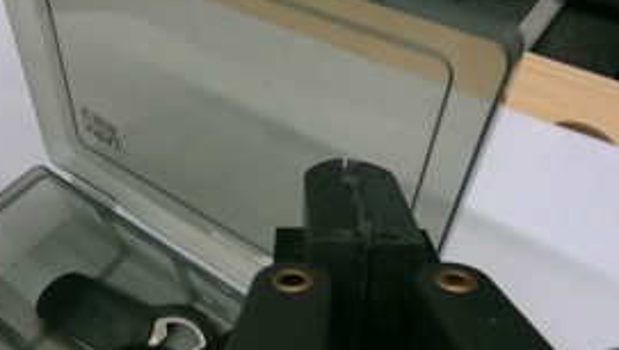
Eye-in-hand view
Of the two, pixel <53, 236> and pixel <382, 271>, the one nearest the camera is pixel <382, 271>.
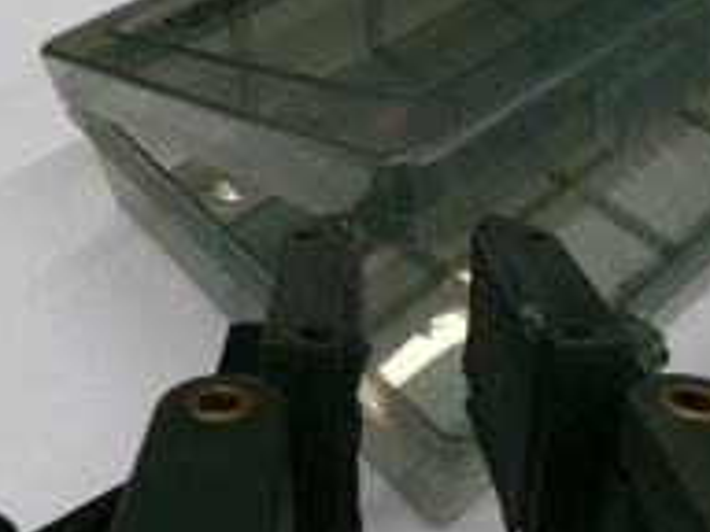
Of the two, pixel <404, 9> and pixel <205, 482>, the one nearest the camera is pixel <205, 482>.
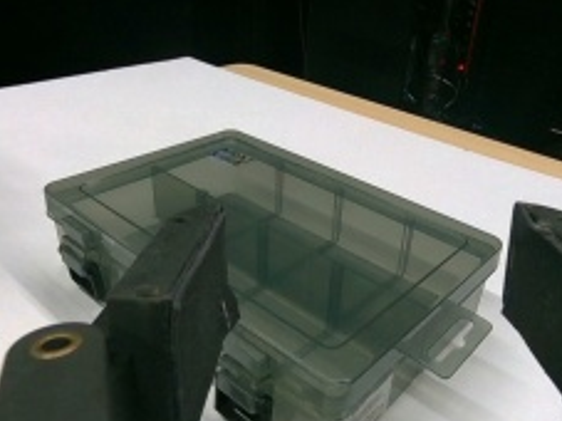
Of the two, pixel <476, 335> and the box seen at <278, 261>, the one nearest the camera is pixel <476, 335>.
